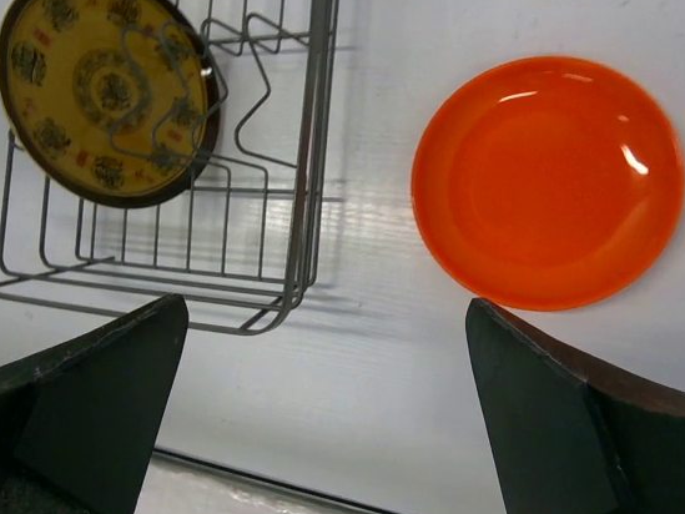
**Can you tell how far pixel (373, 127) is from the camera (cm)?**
It's roughly 33.7 centimetres from the lens.

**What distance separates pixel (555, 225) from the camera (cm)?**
About 29.4 centimetres from the camera.

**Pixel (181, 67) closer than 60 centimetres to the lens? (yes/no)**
Yes

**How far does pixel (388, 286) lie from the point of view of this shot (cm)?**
About 33.5 centimetres from the camera.

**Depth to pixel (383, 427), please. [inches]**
Roughly 13.2 inches.

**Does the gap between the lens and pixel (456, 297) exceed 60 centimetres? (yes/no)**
No

